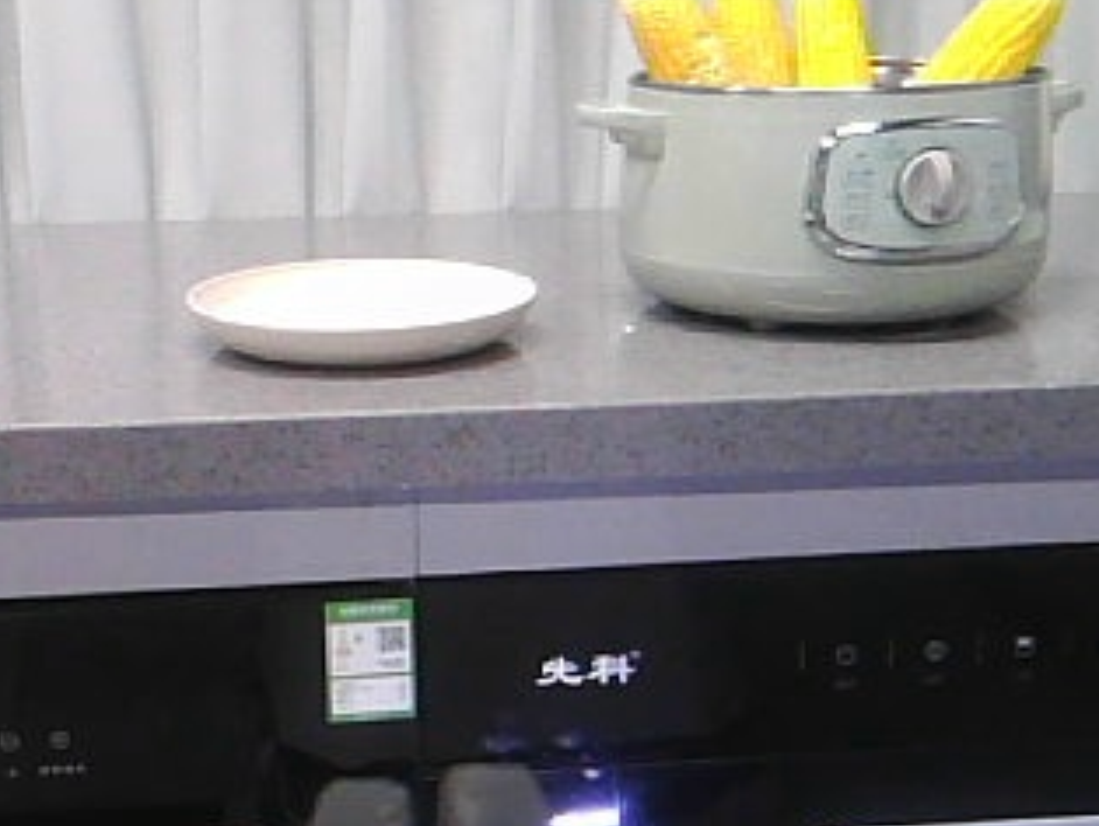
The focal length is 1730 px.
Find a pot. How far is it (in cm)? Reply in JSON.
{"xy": [890, 197], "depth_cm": 89.1}
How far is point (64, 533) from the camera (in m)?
0.823
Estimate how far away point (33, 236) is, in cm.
133.4
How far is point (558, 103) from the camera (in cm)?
140.8
